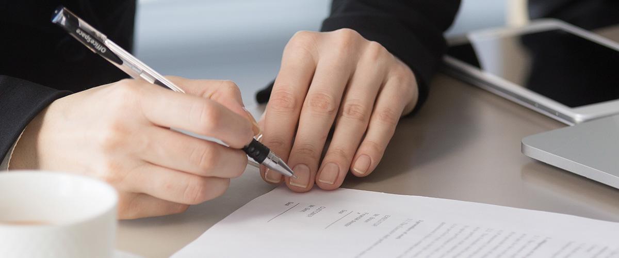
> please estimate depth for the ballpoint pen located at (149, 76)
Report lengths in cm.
49.1 cm.
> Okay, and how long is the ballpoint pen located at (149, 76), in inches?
5.5 in.
